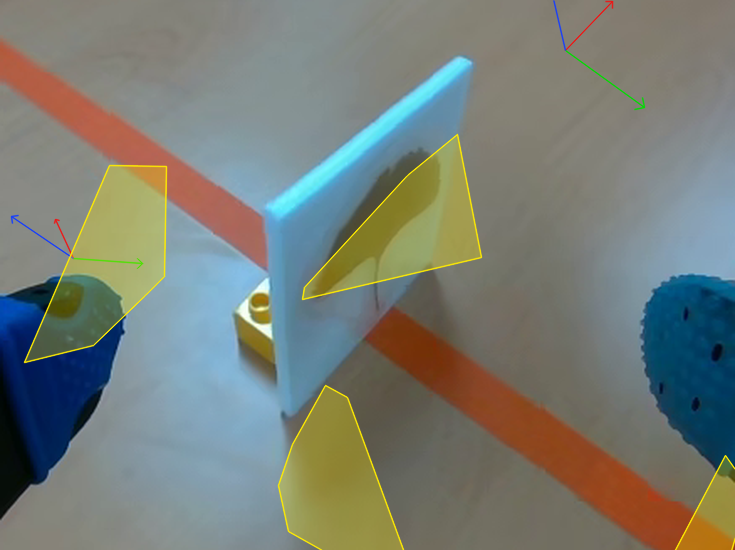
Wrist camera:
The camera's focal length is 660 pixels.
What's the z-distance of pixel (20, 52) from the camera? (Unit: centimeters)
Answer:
about 33 cm
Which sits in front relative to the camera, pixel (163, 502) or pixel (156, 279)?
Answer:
pixel (163, 502)
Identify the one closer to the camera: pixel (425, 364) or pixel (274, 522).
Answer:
pixel (274, 522)
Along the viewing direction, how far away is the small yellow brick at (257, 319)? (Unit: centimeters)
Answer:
about 24 cm
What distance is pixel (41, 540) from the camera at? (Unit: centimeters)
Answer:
about 20 cm
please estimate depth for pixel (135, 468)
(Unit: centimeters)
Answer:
about 22 cm
